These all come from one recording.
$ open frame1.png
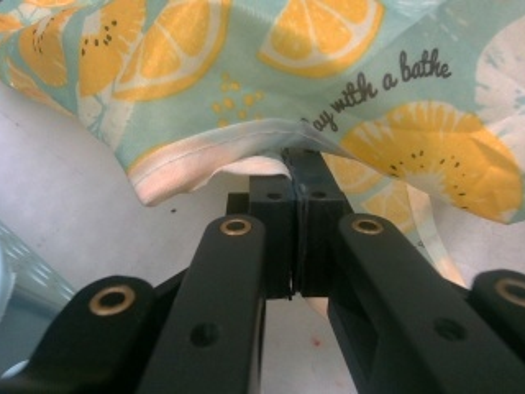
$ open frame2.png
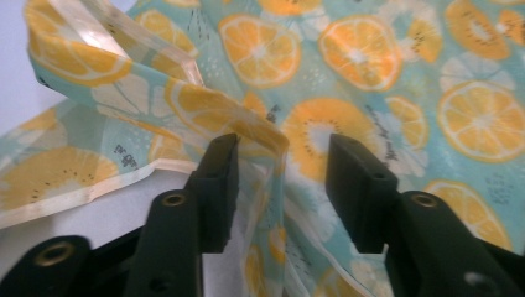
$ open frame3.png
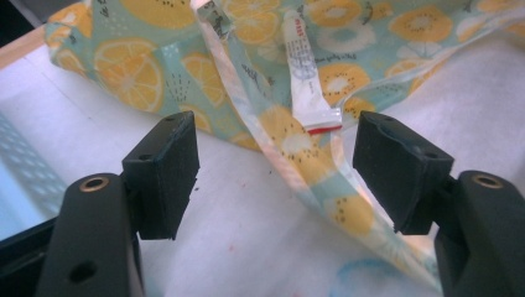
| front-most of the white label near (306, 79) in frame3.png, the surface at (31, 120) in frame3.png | the white label near (306, 79) in frame3.png |
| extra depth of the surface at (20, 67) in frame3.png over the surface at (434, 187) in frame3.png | 19.3cm |
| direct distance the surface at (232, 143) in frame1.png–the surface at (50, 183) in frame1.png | 12.5cm |
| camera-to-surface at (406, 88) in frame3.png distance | 18.3cm |
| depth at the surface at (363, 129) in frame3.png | 10.7cm |
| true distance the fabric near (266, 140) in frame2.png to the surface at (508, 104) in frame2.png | 14.8cm |
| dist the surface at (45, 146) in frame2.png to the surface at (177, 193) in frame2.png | 8.4cm |
